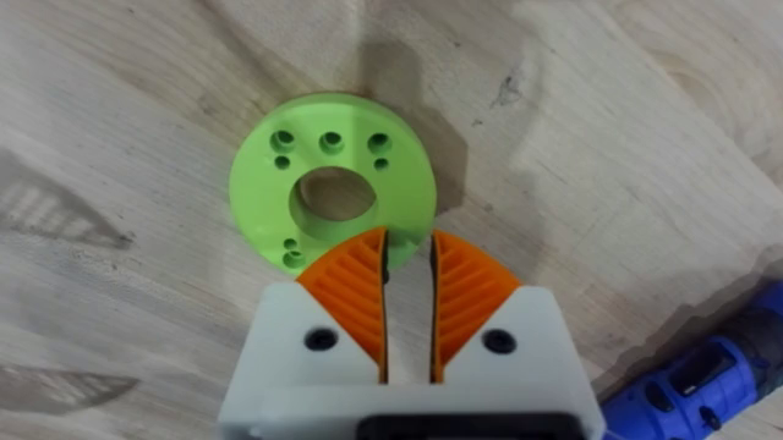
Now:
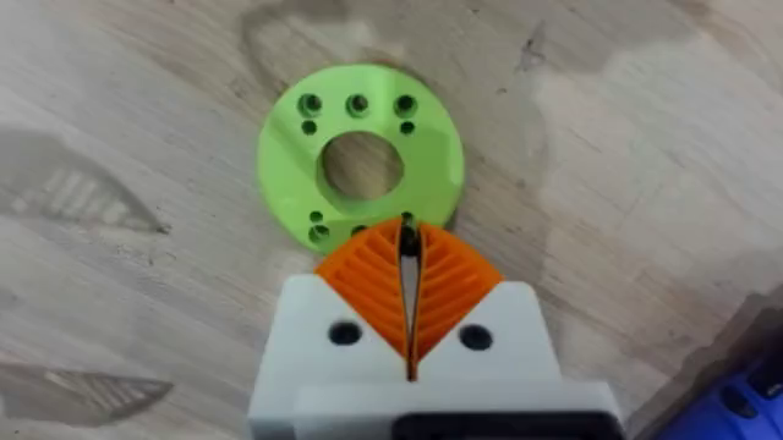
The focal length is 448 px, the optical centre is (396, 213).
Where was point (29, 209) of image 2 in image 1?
out of view
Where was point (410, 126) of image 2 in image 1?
[383, 162]
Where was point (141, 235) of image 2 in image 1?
[103, 241]
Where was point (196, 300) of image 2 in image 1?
[163, 302]
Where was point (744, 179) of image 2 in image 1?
[690, 211]
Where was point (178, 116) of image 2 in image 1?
[140, 130]
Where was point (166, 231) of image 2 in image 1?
[130, 239]
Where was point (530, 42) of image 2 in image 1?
[509, 79]
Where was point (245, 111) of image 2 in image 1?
[214, 129]
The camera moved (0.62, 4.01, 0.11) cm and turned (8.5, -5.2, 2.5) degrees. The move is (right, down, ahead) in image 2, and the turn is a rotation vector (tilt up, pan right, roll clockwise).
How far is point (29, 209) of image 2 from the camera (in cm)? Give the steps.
Same point in image 1: out of view, so can't triangulate
Depth by eye ≈ 20.8 cm
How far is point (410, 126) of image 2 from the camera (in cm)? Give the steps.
Same point in image 1: (383, 162)
Lens distortion: small
Corrected for the turn = (383, 162) rotated by (-8.5, 5.2, -2.5) degrees = (423, 228)
Parallax in y = 228 - 126 = 102 px
Pixels from centre = 228 - 213 = 15 px
Depth = (focal length × move down - pixels from centre × move ahead) / parallax = (448 × 4.01 - 15 × 0.11) / 102 = (1796.48 - 1.65) / 102 = 1794.83 / 102 = 17.6 cm
